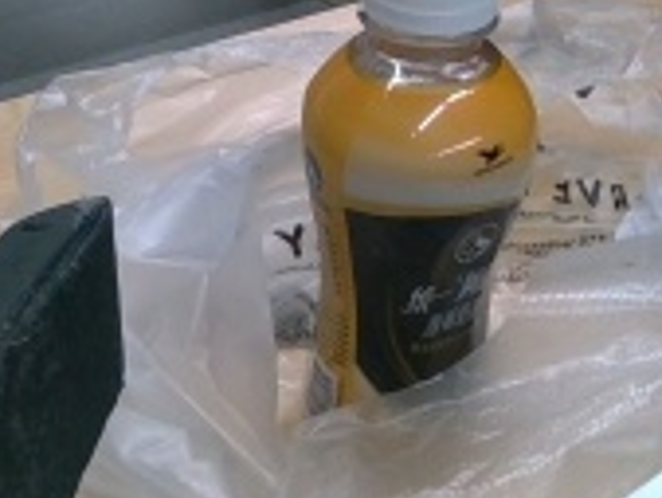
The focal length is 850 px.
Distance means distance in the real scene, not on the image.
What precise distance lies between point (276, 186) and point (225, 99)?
3.8 centimetres

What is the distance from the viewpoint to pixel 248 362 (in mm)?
224

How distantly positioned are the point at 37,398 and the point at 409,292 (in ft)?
0.492

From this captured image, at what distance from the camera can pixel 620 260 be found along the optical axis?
205 mm

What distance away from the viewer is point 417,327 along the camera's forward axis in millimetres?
230

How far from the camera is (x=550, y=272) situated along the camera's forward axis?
0.663 feet

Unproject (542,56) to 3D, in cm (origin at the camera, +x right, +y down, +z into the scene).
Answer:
(8.2, -7.5, 32.7)

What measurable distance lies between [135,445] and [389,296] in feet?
0.248

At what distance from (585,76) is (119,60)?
1.443 metres

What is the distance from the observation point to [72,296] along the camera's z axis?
0.277 feet

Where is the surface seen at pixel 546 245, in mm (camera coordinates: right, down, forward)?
(90, -2, 356)

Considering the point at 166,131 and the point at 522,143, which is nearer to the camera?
the point at 522,143

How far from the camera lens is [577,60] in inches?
12.87

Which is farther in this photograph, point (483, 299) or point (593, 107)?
point (593, 107)

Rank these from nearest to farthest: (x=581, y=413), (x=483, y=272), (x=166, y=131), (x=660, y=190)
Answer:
1. (x=581, y=413)
2. (x=483, y=272)
3. (x=166, y=131)
4. (x=660, y=190)

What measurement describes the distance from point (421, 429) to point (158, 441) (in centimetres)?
5.6

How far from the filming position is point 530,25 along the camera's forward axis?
327mm

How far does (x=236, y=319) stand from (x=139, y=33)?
1.611m

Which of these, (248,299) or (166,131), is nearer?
(248,299)

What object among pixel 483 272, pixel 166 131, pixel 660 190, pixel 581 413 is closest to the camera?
pixel 581 413

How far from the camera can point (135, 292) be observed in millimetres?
212

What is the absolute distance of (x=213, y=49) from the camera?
30.5 cm

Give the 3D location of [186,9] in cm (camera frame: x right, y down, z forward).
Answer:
(-31.2, -51.7, 180.6)
